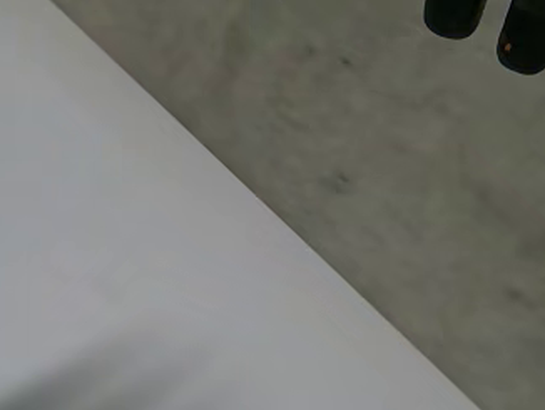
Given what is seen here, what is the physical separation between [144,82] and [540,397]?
21.00 inches

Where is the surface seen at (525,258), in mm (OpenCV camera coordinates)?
(243, 52, 639)

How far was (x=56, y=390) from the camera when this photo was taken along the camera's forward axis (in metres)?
0.288

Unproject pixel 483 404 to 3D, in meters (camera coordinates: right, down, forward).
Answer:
(0.213, 0.201, 0.665)

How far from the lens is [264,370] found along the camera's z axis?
0.426m

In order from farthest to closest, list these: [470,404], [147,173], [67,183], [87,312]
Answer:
[470,404], [147,173], [67,183], [87,312]

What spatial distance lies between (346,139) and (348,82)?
0.058 m

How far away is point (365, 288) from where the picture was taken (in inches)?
27.28

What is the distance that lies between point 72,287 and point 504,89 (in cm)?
45.3

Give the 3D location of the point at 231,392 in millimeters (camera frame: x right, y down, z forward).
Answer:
(-24, 109, 381)

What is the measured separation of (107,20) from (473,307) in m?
0.510

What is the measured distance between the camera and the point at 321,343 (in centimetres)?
52.3

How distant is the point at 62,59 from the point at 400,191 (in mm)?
358

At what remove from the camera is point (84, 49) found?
2.325 ft

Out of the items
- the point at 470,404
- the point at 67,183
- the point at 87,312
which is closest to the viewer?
the point at 87,312

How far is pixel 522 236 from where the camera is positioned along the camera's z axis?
638 mm

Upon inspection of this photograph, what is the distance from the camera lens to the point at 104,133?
558mm

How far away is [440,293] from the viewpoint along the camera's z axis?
26.33 inches

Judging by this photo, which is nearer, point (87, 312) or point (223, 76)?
point (87, 312)

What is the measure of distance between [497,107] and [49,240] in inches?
17.41

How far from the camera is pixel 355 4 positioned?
0.666 meters

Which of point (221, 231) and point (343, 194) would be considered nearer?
point (221, 231)

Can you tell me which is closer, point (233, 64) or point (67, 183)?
point (67, 183)
